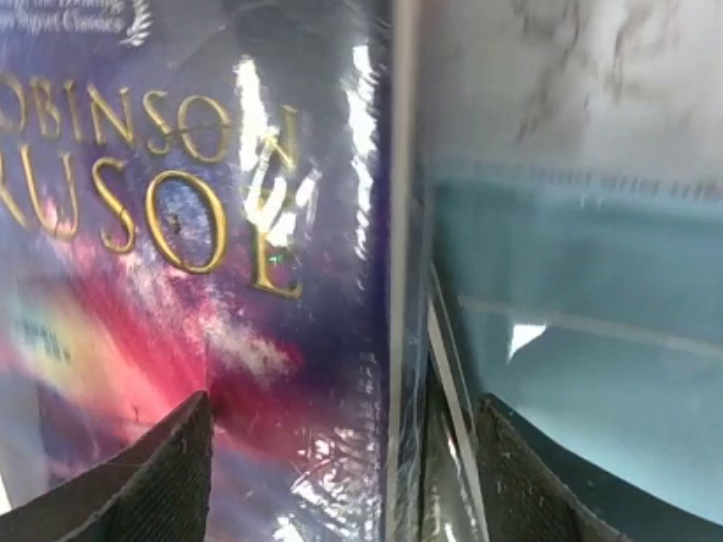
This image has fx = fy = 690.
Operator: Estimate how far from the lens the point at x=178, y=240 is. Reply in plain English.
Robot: The camera depth at the point at x=178, y=240 is 13.5 centimetres.
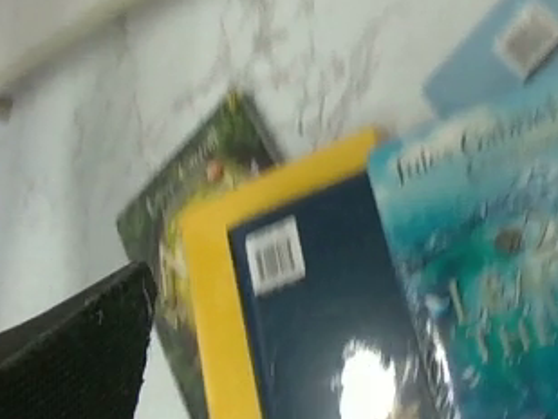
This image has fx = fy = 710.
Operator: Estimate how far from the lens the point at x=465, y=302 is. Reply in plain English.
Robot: The camera depth at the point at x=465, y=302 is 31.1 centimetres.
